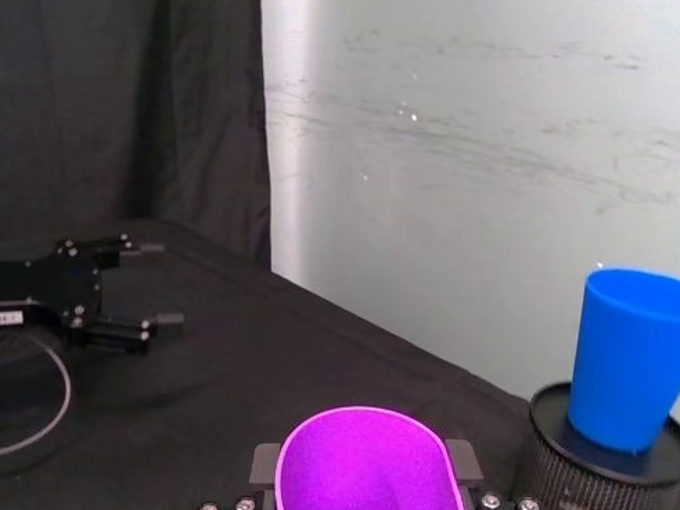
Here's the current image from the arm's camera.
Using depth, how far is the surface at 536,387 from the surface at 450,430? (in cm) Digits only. 43.0
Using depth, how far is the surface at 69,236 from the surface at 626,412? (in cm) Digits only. 75.0
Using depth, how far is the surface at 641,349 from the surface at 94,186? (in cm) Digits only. 78.2
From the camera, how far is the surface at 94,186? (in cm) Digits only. 82.4
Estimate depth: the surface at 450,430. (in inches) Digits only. 17.2
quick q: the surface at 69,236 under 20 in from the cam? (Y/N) N
